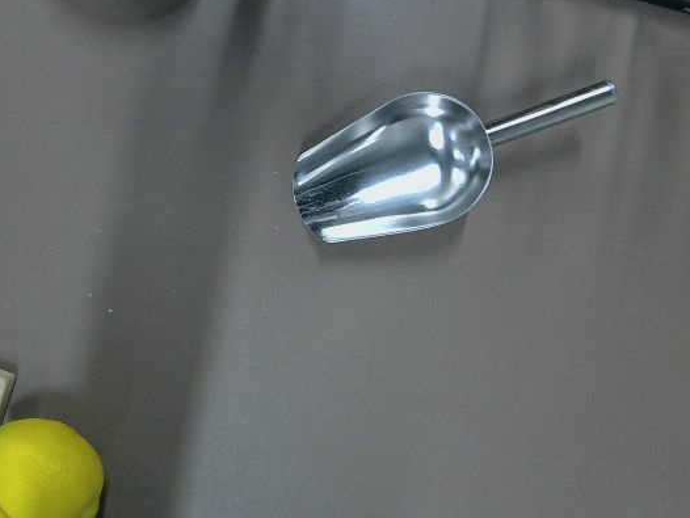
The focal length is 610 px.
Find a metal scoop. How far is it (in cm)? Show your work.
Location: (409, 167)
Opposite edges: (446, 96), (466, 211)
Span in the image = √((466 − 446)² + (211 − 96)²) = 117 px
True span ≈ 8.4 cm
Depth = focal length × true span / span in the image = 610 × 8.4 / 117 = 43.8 cm
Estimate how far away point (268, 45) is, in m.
0.482
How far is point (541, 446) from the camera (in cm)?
46.0
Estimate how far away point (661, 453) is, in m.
0.460
